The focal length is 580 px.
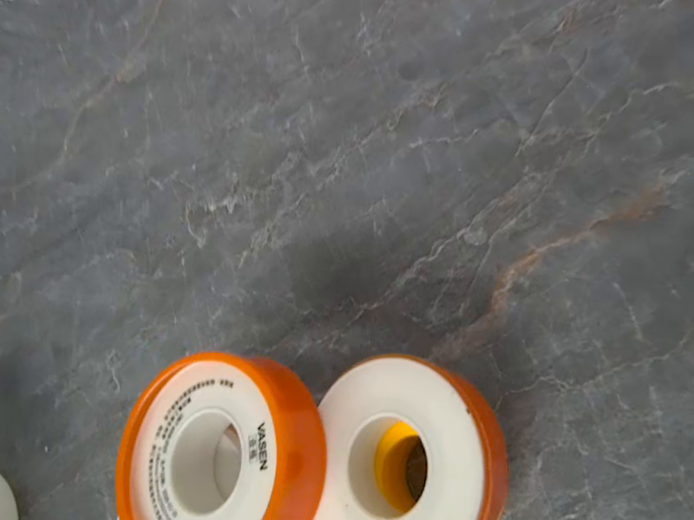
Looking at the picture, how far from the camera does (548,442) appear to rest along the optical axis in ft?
0.72

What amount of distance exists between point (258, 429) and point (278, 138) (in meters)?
0.17

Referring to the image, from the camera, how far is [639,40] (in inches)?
9.16

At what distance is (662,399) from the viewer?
0.662 ft

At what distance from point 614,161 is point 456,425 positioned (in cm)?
12.0

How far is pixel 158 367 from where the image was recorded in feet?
1.08

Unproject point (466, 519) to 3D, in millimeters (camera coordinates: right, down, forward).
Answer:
(39, 76, 186)

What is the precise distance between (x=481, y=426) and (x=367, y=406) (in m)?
0.04

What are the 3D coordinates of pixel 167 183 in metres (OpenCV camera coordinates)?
(-0.105, -0.044, 0.361)

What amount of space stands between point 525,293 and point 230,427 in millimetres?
125

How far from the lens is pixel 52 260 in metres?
0.40

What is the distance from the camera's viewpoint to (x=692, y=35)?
22.2cm

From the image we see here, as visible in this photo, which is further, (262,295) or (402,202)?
(262,295)

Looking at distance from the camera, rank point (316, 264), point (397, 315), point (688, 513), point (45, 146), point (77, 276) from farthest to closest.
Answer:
point (45, 146) → point (77, 276) → point (316, 264) → point (397, 315) → point (688, 513)

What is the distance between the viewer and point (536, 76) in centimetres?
25.4

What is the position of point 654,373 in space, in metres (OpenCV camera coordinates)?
(0.114, 0.039, 0.205)

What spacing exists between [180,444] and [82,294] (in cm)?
18.6

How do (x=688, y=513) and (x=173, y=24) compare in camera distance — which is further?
(x=173, y=24)

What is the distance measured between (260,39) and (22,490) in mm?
275

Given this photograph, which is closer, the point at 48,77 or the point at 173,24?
the point at 173,24

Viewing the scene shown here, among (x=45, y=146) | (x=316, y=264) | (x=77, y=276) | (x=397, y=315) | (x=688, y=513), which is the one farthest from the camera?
(x=45, y=146)

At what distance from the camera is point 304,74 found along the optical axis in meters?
0.33

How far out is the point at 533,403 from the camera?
0.23 meters
